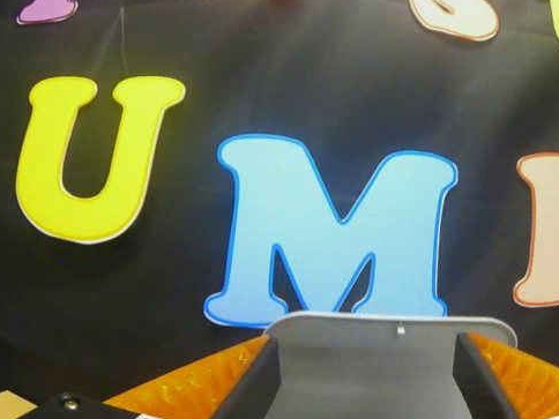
Looking through the camera, the surface at (x=319, y=180) is about 18.9 inches away.
Seen from the camera, the surface at (x=434, y=266) lies at a depth of 17.9 inches.
A straight line from the surface at (x=303, y=297) to the surface at (x=538, y=350) would be 15.0 inches long.
Seen from the camera, the surface at (x=538, y=350) lies at a depth of 17.0 inches.
The surface at (x=553, y=159) lies at roughly 17.6 inches from the camera.
The range from the camera to the surface at (x=303, y=297) is 18.4 inches.
